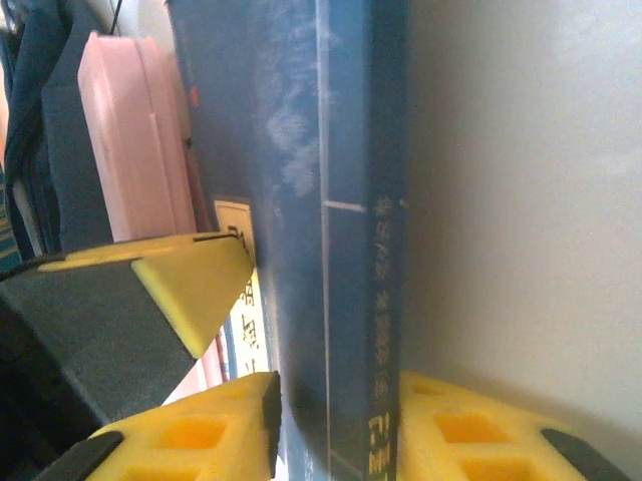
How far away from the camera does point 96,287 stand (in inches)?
4.01

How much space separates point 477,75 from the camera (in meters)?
0.066

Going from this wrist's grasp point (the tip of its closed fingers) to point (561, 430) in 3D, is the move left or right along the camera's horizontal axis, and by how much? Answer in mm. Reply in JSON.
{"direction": "right", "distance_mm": 37}

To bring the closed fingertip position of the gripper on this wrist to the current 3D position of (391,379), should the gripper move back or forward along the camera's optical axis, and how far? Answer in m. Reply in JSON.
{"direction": "back", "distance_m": 0.025}

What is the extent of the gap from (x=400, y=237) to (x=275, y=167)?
3.3 centimetres

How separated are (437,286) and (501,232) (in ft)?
0.062

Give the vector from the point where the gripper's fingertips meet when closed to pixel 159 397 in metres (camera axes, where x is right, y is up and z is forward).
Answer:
(-0.047, -0.008, 0.017)

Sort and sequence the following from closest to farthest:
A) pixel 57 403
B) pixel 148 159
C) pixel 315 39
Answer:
1. pixel 315 39
2. pixel 57 403
3. pixel 148 159

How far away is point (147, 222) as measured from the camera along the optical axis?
157 mm

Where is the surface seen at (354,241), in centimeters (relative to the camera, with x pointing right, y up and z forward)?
(0.5, 0.1, 6.3)

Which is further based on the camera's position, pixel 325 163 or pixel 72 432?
pixel 72 432

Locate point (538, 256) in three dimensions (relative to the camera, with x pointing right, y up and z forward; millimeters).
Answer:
(36, -2, 65)

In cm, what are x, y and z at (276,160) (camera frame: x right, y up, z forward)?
(-0.9, 1.7, 8.2)

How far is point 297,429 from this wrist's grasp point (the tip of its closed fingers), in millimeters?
14

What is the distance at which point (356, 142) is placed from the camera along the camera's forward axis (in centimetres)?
5.8

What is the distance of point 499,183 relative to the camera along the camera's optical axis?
0.068m

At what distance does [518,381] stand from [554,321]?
0.050 feet

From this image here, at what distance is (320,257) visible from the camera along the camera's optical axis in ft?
0.240

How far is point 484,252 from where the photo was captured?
0.239ft

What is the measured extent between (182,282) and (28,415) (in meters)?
0.054

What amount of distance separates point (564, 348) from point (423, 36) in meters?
0.060

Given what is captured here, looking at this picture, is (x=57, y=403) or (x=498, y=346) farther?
(x=57, y=403)

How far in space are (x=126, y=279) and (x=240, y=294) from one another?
0.033 metres

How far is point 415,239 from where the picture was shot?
8.5cm

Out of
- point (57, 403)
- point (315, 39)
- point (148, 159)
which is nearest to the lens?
point (315, 39)

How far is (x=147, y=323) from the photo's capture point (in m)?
0.106

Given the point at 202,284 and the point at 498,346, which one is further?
the point at 202,284
